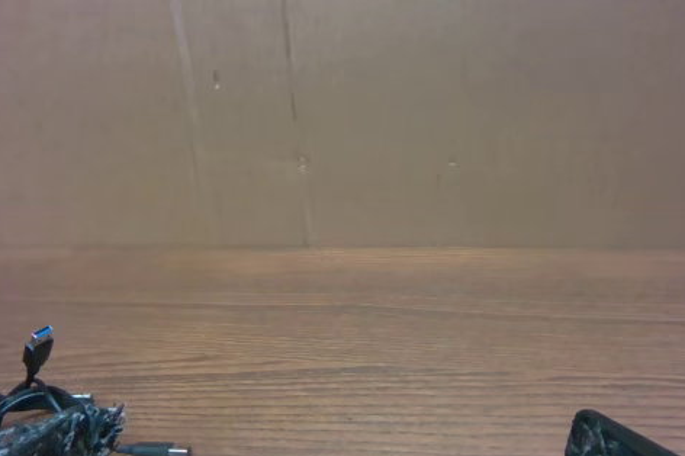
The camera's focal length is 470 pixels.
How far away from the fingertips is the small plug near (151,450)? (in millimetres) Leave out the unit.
289

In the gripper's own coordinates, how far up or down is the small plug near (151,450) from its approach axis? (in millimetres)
190 down

